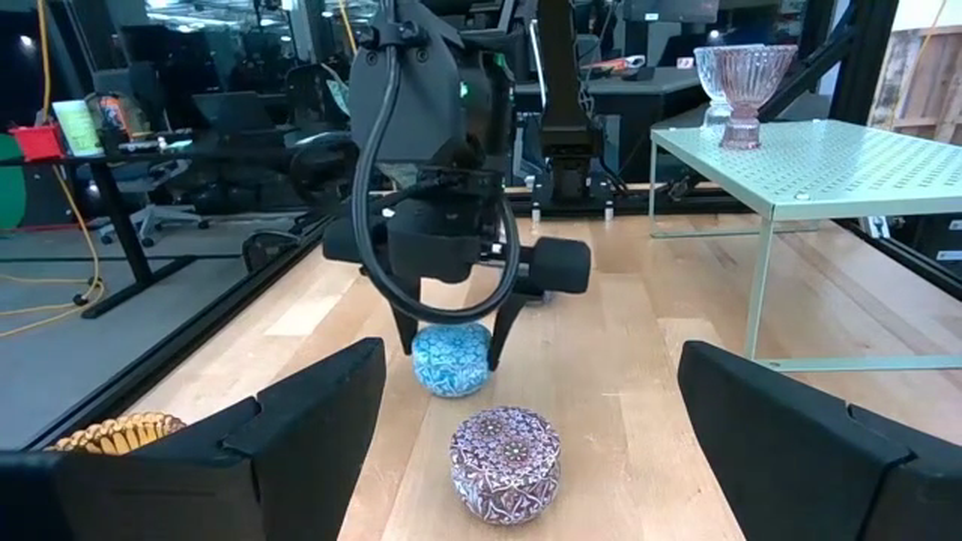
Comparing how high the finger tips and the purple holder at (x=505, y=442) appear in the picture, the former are higher.
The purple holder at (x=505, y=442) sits 182 mm from the gripper's fingertips.
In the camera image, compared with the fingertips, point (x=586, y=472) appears lower.
